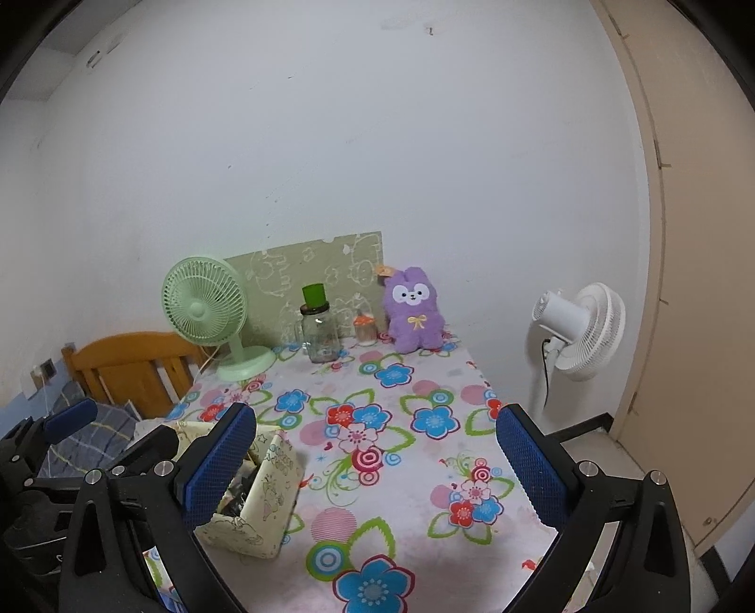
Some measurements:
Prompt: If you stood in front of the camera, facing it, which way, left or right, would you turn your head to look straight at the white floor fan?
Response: left

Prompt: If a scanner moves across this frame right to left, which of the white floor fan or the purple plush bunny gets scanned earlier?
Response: the white floor fan

